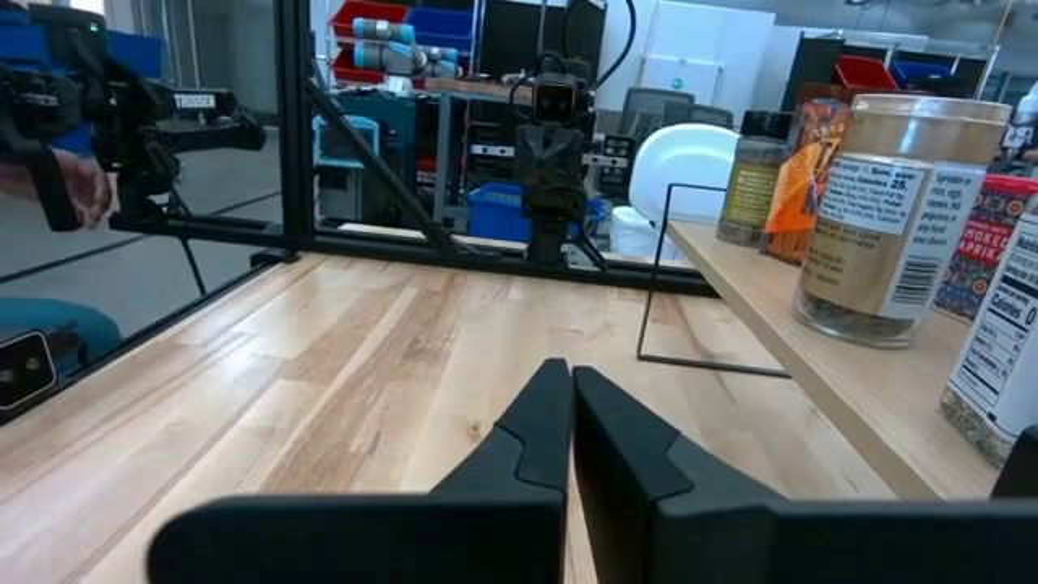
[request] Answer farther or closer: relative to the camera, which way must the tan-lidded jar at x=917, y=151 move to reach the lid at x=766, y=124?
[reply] farther
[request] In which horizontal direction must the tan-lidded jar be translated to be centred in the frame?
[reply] left
